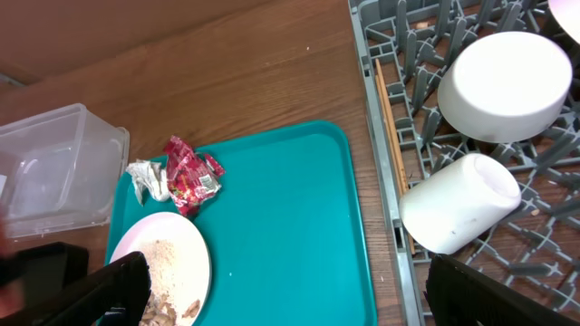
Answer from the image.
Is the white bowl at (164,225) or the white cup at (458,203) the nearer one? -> white cup
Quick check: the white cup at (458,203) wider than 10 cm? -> no
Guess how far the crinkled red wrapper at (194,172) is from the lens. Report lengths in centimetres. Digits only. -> 46.9
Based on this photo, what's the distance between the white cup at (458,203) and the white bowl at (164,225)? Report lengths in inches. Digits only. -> 15.8
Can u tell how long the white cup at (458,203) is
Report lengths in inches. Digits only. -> 4.0
